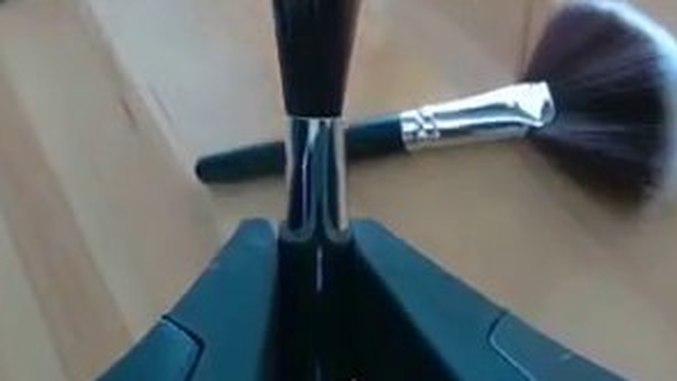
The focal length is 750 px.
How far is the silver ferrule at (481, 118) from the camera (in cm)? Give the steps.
True span ~ 4.7 cm
Edge pixels: (402, 138), (552, 102)
Apparent span = sqrt((552 - 402)**2 + (138 - 102)**2) = 154 px
Depth = focal length * true span / apparent span = 750 * 4.7 / 154 = 22.9 cm
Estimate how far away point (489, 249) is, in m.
0.220
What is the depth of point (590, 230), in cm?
21.3
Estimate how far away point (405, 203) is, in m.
0.236
